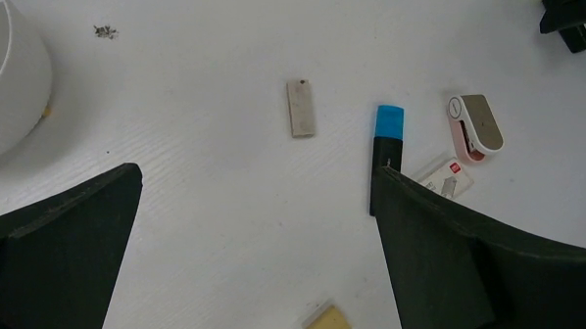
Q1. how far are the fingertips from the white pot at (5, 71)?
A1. Around 21 centimeters to the white pot.

